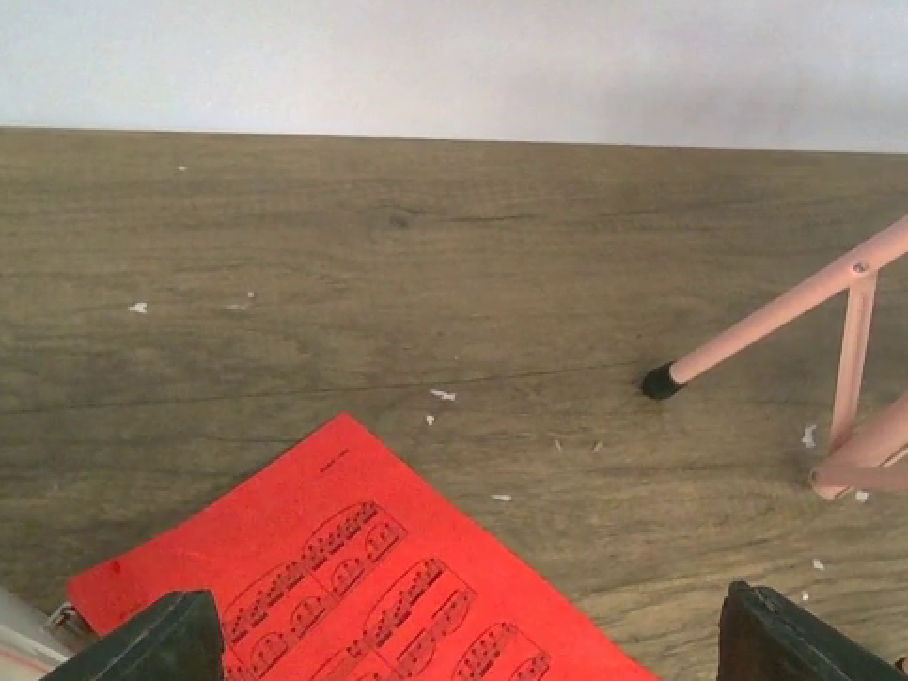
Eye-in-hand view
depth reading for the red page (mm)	337
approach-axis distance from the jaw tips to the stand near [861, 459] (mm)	270
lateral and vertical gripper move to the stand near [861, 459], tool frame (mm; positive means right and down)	[216, 145]
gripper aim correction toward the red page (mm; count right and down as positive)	[-26, 197]
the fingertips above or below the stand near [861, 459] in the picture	below
